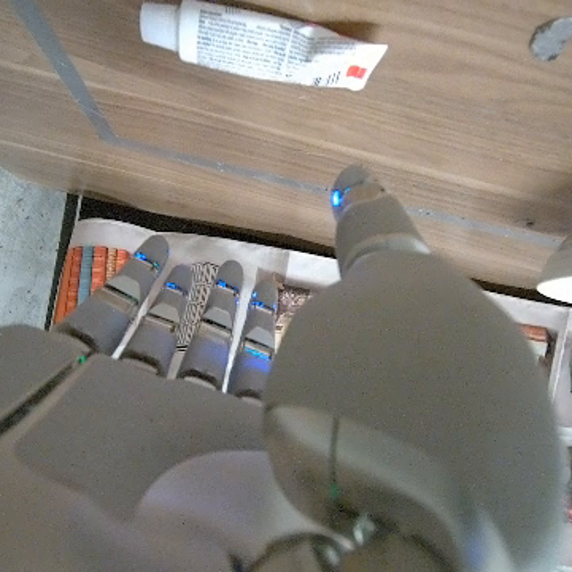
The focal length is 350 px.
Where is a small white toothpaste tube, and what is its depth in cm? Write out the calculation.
Location: (242, 42)
Endpoints: (140, 20), (372, 70)
Size in pixels = sqrt((372 - 140)^2 + (70 - 20)^2) = 237 px
Physical size ≈ 11.8 cm
Depth = focal length * physical size / size in pixels = 350 * 11.8 / 237 = 17.4 cm
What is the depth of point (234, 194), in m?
0.434
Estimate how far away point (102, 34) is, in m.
0.212
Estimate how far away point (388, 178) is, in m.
0.310
